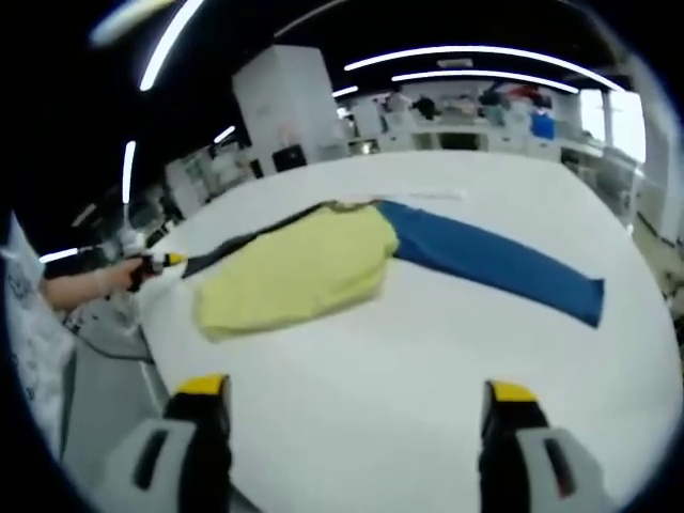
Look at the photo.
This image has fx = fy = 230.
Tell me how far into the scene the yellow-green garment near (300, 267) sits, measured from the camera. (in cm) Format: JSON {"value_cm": 33.9}
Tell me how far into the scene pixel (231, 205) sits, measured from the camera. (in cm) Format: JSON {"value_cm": 99.9}
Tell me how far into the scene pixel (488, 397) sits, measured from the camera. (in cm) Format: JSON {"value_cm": 7.7}
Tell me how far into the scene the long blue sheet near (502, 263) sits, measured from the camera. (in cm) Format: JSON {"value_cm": 24.6}
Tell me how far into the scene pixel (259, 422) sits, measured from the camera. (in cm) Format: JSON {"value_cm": 16.7}
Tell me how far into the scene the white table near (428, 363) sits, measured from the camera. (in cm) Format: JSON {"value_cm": 18.2}
